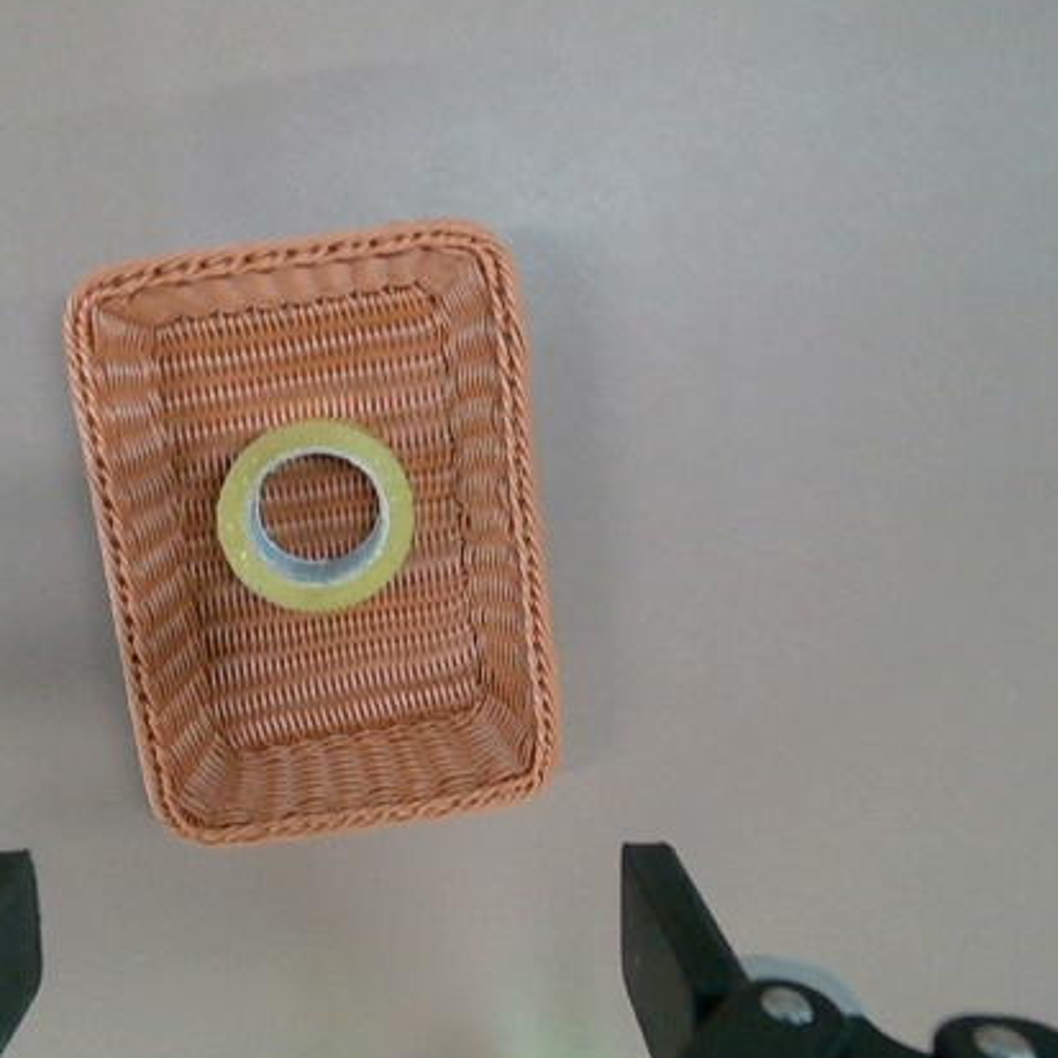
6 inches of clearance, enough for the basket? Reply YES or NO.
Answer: NO.
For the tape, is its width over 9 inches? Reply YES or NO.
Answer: NO.
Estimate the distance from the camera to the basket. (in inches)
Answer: 25.1
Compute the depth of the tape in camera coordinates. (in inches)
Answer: 22.7
